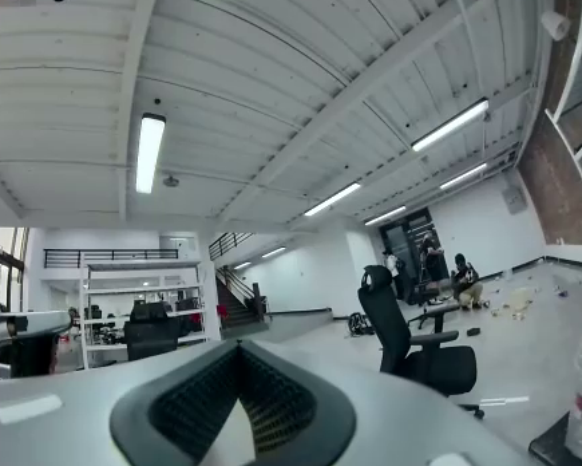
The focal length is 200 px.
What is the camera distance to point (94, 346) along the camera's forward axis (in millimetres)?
1606

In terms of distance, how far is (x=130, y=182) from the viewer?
87.62 inches

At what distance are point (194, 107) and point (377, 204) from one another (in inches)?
205.15

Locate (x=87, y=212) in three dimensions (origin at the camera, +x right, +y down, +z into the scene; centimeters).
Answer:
(-344.5, -41.3, 235.7)

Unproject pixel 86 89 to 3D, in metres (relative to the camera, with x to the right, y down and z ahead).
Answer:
(-1.599, -1.265, 0.918)

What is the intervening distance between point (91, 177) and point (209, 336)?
3.103 m

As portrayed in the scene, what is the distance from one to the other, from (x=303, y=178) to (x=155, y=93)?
8.534 feet

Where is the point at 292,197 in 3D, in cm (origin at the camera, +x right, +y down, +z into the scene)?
(3.7, -71.7, 409.2)

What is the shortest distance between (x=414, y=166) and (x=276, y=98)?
3.414 meters

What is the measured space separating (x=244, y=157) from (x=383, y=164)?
2562 millimetres

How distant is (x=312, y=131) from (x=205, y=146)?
1.286m

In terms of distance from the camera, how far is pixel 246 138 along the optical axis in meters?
2.293

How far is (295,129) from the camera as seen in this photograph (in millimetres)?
2365

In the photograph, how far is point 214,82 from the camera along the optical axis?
1476 millimetres

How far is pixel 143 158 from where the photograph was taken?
60.90 inches

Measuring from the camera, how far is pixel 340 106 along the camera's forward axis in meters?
1.988

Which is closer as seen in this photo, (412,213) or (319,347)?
(319,347)

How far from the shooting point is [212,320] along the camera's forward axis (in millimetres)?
3149

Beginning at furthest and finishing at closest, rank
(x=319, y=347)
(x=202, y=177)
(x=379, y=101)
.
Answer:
1. (x=319, y=347)
2. (x=202, y=177)
3. (x=379, y=101)

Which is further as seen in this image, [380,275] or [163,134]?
[163,134]

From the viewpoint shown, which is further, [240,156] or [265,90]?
[240,156]

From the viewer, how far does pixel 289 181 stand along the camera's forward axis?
349.3cm

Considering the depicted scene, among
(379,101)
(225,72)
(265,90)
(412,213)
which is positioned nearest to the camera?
(225,72)
